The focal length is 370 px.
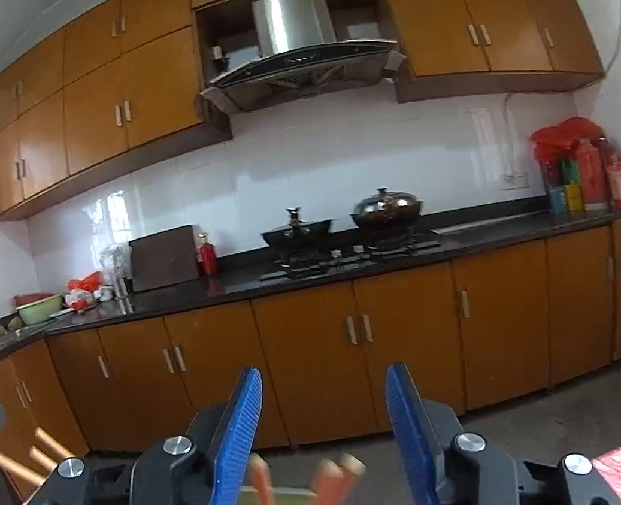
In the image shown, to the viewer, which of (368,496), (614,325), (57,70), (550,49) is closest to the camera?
(368,496)

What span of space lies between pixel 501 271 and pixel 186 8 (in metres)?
1.854

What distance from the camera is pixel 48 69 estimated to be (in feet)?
5.063

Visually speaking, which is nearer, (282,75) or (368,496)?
(368,496)

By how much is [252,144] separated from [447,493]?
1951 mm

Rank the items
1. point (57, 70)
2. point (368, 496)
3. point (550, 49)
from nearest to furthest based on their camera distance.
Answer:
point (368, 496), point (550, 49), point (57, 70)

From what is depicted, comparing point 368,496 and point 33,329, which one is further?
point 33,329

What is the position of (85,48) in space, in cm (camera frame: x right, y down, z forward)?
(-122.2, -113.5, 151.4)

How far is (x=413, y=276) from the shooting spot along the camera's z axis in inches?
51.40

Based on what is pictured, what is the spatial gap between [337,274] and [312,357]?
1.102 ft

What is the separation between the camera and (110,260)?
188.7cm

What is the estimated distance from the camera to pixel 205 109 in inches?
60.35

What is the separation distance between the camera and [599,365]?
4.173 feet

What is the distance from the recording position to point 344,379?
1.374 m

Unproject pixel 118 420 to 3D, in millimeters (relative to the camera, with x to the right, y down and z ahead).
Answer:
(-947, 798, 1494)

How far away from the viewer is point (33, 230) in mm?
2073

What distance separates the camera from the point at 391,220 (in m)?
1.486

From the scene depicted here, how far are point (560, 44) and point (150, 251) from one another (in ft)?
8.003

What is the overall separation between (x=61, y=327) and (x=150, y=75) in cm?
128.0

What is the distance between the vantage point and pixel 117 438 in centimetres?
151.3

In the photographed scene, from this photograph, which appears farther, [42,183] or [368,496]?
[42,183]

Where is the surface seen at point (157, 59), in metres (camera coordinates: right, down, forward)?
(-0.735, -0.935, 1.494)

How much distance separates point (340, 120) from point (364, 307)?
1016 mm
